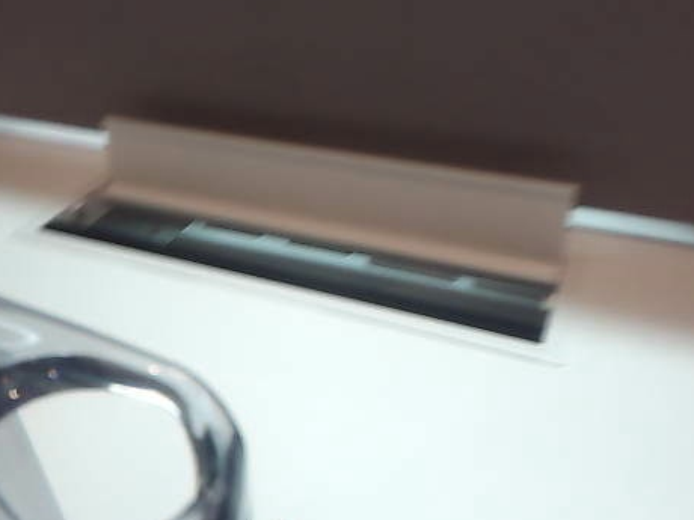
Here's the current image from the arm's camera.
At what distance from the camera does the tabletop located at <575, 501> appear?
Depth: 12.0 in.
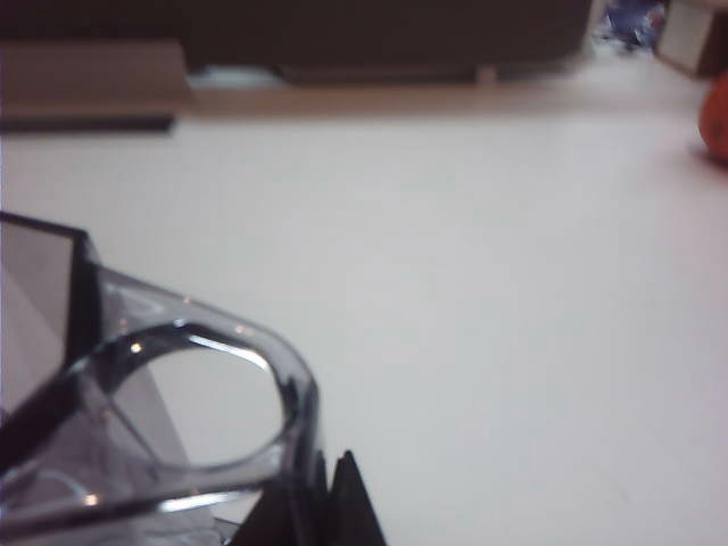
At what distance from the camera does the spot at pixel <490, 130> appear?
Depth: 18.8 in.
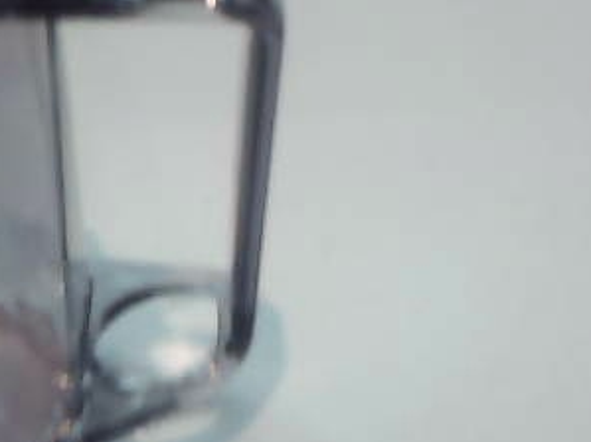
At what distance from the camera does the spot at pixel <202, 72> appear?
Depth: 9.4 in.
